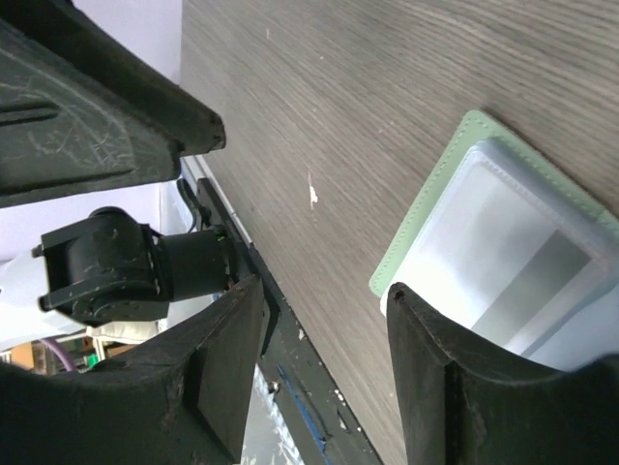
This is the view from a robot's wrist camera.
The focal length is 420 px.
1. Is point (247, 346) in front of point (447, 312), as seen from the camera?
yes
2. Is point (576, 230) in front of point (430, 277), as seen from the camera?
yes
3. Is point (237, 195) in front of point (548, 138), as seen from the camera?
no
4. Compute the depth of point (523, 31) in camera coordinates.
approx. 13.6 centimeters
